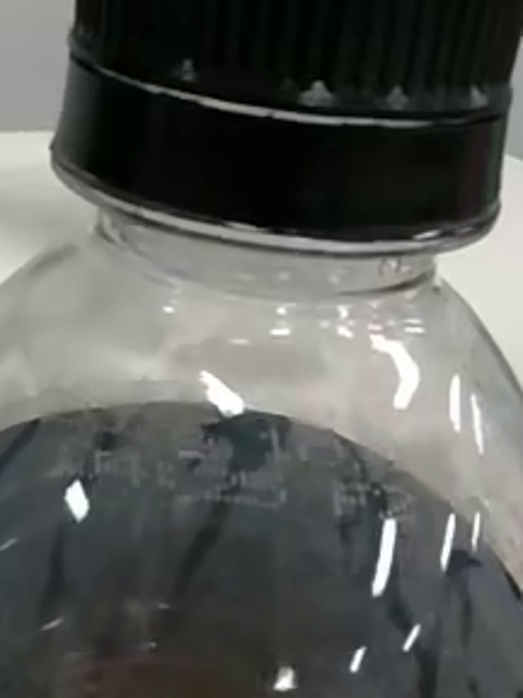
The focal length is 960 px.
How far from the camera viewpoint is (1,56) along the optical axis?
124.7 cm

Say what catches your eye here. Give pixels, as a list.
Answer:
- ribbed dark grey cap [299,30]
- PET bottle [216,638]

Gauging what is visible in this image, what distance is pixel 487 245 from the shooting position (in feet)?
2.076

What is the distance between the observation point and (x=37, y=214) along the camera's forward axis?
1.952 ft

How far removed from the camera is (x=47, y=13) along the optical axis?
1.247 metres

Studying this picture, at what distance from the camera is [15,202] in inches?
24.15

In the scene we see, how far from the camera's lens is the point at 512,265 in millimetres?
600
